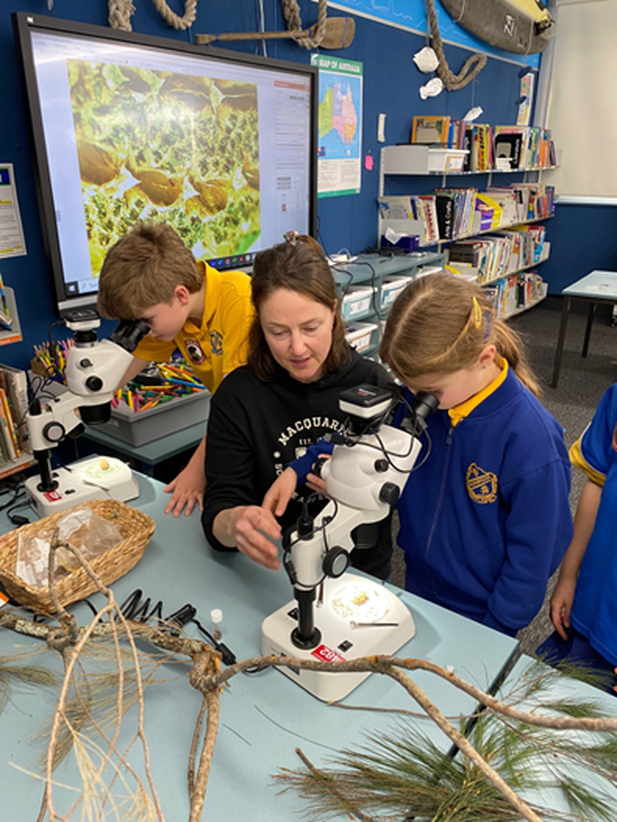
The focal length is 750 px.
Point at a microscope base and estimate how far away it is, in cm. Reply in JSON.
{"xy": [341, 633], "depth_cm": 110.7}
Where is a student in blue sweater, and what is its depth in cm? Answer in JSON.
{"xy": [474, 458], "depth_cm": 130.1}
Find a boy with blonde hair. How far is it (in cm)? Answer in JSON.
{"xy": [177, 319], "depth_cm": 158.7}
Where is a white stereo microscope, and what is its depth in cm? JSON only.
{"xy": [345, 532], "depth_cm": 103.0}
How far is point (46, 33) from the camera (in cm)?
176.0
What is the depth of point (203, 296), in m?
1.68
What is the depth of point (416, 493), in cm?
139.0
